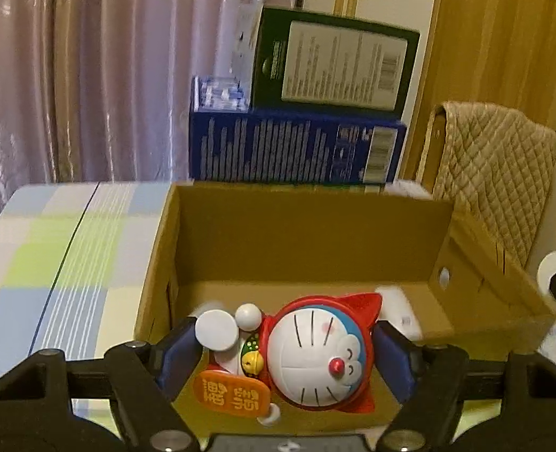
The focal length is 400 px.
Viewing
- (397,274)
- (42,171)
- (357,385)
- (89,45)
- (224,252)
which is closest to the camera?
(357,385)

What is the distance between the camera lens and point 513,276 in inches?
13.36

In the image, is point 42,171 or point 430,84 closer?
point 430,84

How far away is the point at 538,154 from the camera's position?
807 millimetres

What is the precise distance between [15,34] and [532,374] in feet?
5.234

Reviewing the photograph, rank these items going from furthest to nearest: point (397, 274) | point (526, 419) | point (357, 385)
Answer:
point (397, 274) → point (357, 385) → point (526, 419)

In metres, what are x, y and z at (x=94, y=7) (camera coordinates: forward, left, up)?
(1.109, 0.631, 0.746)

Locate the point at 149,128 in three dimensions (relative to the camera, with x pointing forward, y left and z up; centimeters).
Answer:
(142.1, 48.4, 36.6)

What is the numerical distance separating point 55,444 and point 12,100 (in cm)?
157.9

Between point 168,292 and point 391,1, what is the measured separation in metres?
0.797

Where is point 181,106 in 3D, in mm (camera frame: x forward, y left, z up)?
(1402, 357, 441)

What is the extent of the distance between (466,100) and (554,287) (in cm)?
67.6

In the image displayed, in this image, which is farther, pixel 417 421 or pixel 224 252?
pixel 224 252

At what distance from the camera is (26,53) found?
1135 millimetres

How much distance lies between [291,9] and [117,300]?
1.255ft

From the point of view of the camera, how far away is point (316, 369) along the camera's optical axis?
128 mm

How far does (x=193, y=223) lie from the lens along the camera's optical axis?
1.394ft

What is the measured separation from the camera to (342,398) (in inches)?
5.10

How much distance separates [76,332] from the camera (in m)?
0.374

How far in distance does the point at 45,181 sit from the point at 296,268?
4.370 feet

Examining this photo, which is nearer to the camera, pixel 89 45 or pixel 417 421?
pixel 417 421

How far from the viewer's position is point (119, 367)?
0.286ft

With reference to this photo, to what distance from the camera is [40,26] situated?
1.090 meters
